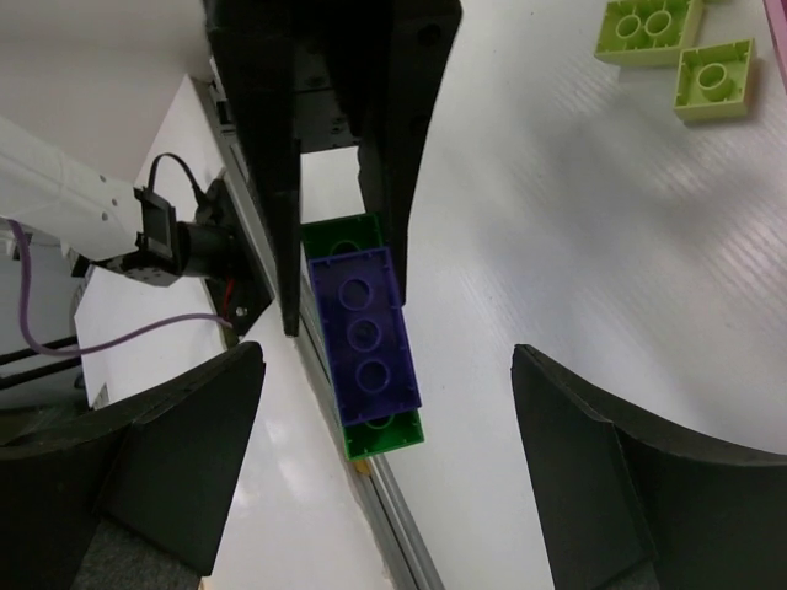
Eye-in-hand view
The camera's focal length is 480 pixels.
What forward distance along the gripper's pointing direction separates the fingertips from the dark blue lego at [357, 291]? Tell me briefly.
Still 4 cm.
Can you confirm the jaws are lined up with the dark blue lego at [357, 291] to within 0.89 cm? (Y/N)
N
